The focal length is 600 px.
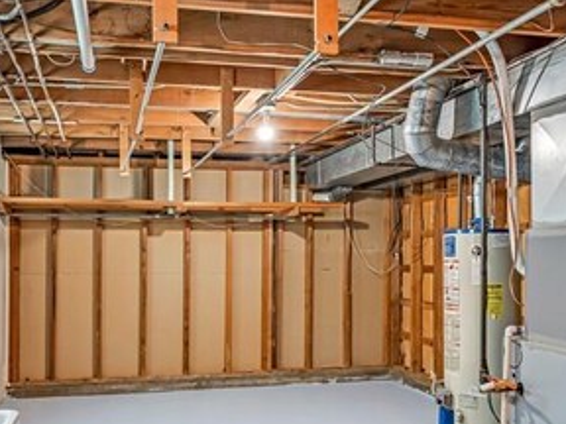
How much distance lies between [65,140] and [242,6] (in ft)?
11.1

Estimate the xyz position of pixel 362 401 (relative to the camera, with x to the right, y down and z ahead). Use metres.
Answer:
(0.73, 1.79, 5.66)

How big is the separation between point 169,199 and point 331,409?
246cm

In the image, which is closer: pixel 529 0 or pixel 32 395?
pixel 529 0

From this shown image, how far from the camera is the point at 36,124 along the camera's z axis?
4.83 metres

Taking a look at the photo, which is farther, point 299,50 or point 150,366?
point 150,366

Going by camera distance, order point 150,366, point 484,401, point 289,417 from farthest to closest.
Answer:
point 150,366 > point 289,417 > point 484,401

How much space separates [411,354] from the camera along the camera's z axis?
6.41 metres

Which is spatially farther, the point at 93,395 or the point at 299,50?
the point at 93,395

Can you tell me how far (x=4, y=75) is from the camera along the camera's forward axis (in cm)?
341

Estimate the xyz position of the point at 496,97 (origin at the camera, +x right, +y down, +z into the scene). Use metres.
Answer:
(1.11, -0.60, 3.34)

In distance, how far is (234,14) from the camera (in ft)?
9.73

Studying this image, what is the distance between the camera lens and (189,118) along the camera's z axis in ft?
15.4

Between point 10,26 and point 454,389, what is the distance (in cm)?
346

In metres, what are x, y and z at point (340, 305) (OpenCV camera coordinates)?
(0.61, 1.03, 6.64)

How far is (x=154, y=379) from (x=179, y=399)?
0.50 metres

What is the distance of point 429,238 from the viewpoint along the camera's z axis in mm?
6136

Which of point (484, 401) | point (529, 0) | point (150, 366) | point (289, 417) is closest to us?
point (529, 0)

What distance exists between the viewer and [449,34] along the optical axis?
3.28 m

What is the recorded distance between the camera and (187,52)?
307 centimetres

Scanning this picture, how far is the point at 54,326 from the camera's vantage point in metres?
5.78

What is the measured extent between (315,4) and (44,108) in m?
2.96

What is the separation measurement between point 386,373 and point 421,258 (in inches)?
54.8
